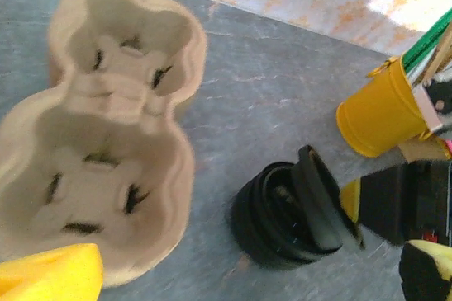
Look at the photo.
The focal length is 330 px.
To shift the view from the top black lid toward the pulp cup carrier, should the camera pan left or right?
Left.
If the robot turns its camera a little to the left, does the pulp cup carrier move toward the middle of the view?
Yes.
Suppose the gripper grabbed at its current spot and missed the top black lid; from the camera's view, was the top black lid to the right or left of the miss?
Right.
